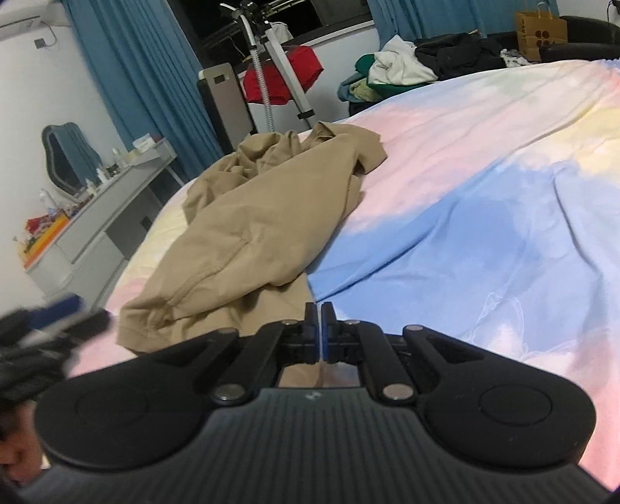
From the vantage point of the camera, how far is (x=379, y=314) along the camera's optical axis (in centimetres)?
21.2

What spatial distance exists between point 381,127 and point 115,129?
6.651 feet

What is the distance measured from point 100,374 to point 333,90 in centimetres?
170.8

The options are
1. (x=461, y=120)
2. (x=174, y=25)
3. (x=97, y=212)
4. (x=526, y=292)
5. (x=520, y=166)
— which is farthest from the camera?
(x=174, y=25)

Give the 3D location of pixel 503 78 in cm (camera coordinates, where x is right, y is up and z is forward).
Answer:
(39.7, 33.7, 44.1)

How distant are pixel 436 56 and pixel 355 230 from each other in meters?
1.09

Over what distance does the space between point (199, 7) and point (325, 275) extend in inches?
84.52

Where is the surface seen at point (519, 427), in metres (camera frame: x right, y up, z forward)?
(0.040, -0.038, 0.037)

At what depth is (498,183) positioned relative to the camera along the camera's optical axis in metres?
0.27

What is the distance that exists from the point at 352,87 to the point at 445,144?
1053 mm

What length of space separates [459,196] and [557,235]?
0.11m

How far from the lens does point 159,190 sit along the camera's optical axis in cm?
186.8

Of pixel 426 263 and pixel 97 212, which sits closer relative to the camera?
pixel 426 263

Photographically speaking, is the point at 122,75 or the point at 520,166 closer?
the point at 520,166

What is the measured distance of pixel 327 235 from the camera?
290 mm

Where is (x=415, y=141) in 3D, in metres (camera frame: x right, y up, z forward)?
(0.149, 0.143, 0.392)

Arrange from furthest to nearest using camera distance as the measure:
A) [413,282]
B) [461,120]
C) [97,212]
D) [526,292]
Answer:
1. [97,212]
2. [461,120]
3. [413,282]
4. [526,292]

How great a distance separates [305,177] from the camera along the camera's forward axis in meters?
0.31

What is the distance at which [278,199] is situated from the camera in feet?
0.92

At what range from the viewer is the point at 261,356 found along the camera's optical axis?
7.3 cm

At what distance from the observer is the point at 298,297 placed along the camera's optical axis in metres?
0.25

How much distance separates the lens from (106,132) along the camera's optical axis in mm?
1526

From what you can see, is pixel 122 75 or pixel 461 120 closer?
pixel 461 120
